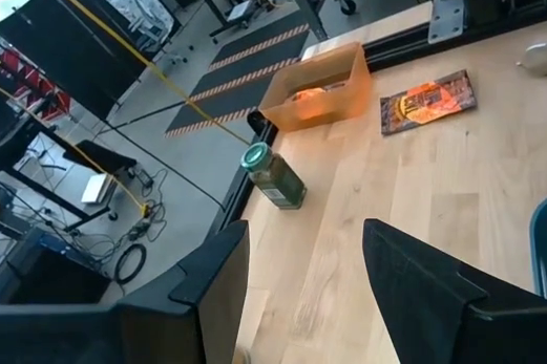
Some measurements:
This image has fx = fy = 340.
The green-lidded jar is how far from the camera? Roughly is fine. Reply in plain English. Answer: The green-lidded jar is at a depth of 47 centimetres.
Width across the green-lidded jar, please. Roughly is fine. Reply in plain English. Answer: The green-lidded jar is roughly 5 centimetres across.
I'd like the real length of the green-lidded jar, please. Roughly is fine. Reply in plain English. Answer: The longest measurement of the green-lidded jar is around 11 centimetres.
